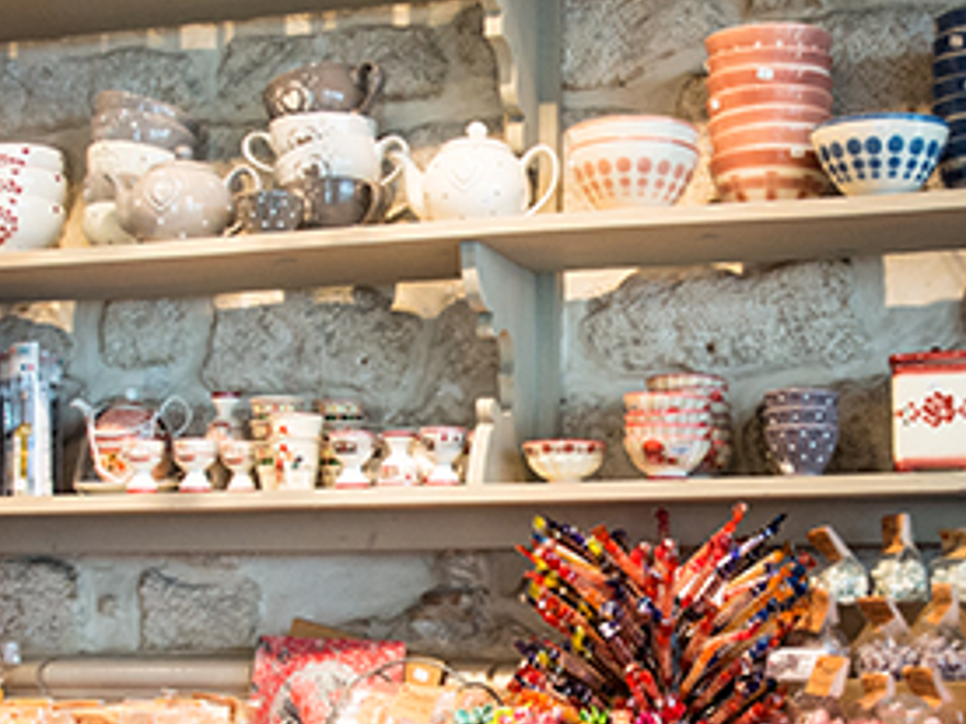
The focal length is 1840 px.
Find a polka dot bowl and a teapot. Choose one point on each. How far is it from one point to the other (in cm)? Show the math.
Polka dot bowl: at (880, 152), depth ≈ 187.6 cm
Teapot: at (477, 180), depth ≈ 201.2 cm
Difference across the image ≈ 42.2 cm
Depth difference = 201.2 − 187.6 = 13.6 cm
Straight-line distance = √(difference across the image² + depth difference²) = √(42.2² + 13.6²) = 44.3 cm
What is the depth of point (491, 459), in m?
2.04
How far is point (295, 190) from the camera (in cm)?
209.2
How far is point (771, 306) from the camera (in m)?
2.13
